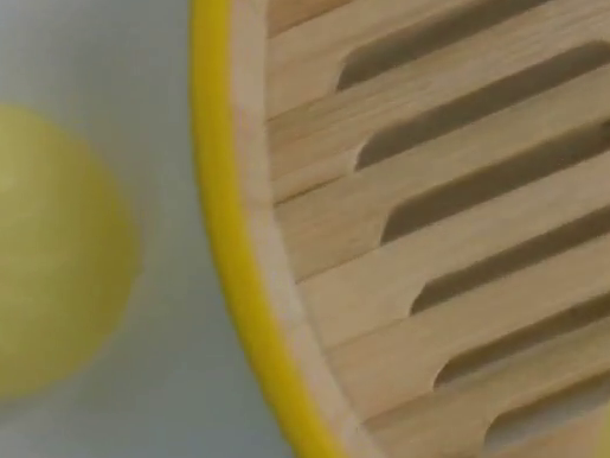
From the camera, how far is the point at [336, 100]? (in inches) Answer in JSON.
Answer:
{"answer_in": 7.7}
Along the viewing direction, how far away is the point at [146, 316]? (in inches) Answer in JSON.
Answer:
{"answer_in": 9.1}
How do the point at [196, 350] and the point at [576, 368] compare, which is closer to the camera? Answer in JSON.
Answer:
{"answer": "point at [576, 368]"}
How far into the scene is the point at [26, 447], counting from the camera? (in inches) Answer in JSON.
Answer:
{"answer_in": 9.2}
